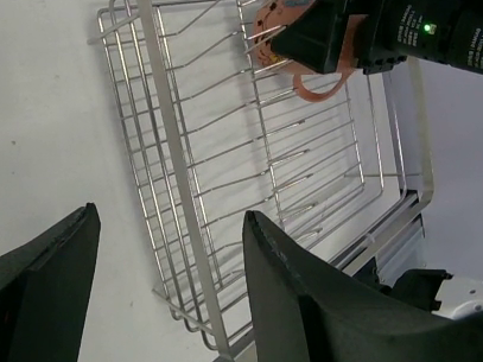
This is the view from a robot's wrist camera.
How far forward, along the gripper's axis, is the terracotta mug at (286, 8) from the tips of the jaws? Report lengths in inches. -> 12.8 inches
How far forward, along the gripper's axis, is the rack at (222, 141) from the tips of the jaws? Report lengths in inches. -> 9.9 inches
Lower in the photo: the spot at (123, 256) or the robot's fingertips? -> the spot at (123, 256)
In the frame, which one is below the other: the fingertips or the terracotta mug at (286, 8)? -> the fingertips
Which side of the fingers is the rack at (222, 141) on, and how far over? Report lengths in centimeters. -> right: 3.9 centimeters
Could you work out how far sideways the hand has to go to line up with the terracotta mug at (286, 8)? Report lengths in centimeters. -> right: 9.8 centimeters
